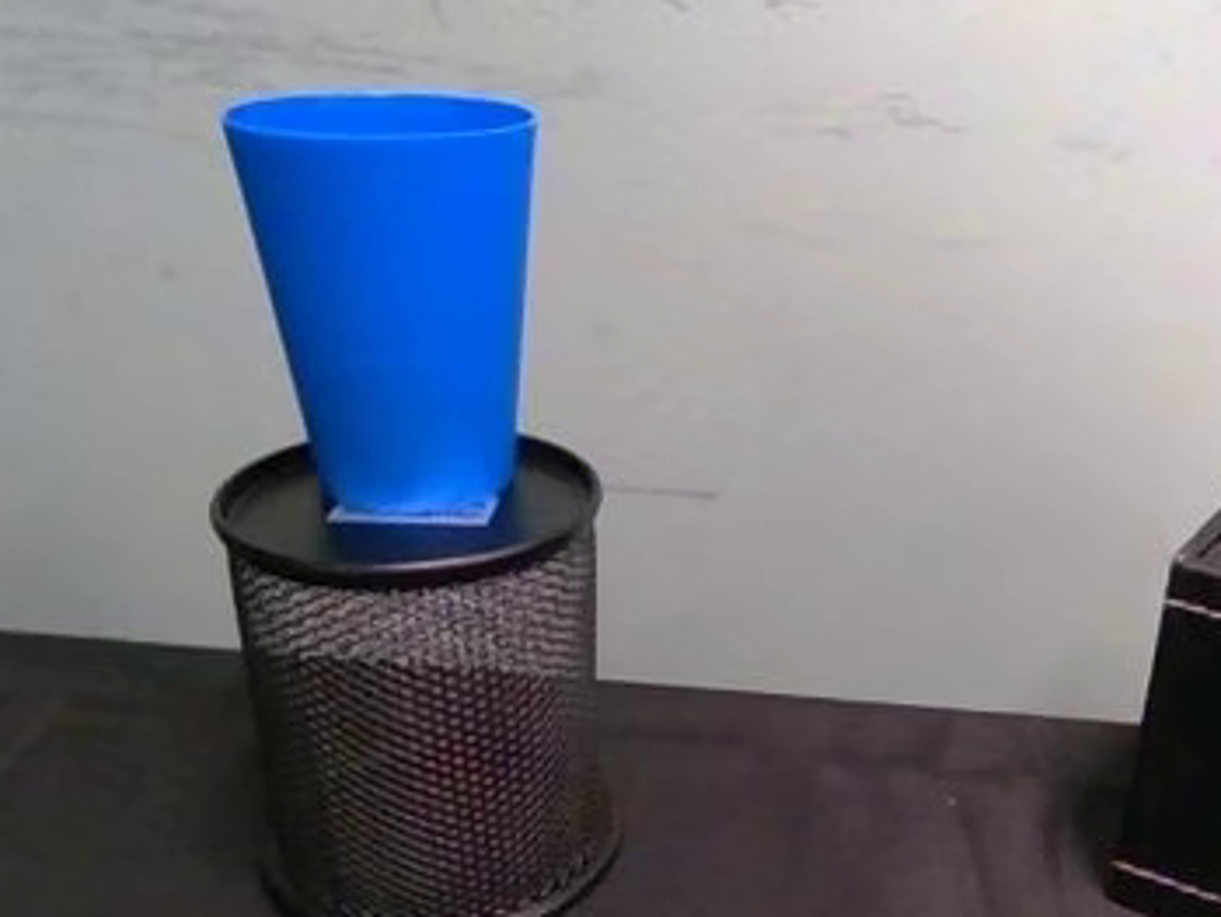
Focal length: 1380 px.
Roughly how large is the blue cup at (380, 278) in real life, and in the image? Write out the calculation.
Actual size ≈ 9.4 cm
Endpoints: (380, 95), (380, 517)
Size in pixels = 517 - 95 = 422 px
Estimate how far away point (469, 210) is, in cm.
26.9
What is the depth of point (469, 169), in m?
0.264
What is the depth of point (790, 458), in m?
0.662
